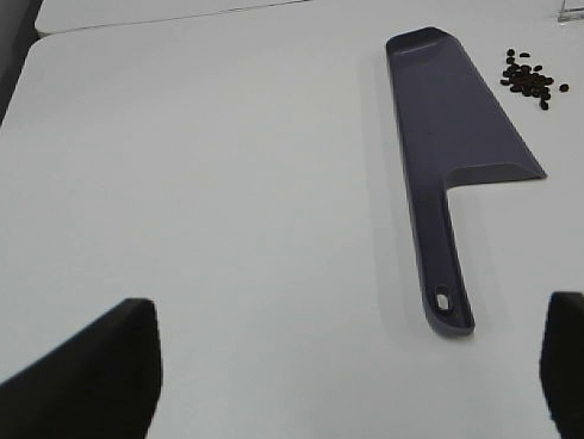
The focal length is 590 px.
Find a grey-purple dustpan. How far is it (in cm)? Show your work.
Position in the image: (447, 150)
Opposite edges: (406, 187), (541, 168)
Size in the image = √((541 - 406)² + (187 - 168)²) = 136 px
Physical size ≈ 11.3 cm
Depth = focal length · physical size / size in the image = 590 · 11.3 / 136 = 49.0 cm
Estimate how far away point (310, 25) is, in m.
0.65
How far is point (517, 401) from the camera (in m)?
0.36
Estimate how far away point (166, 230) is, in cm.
46.7
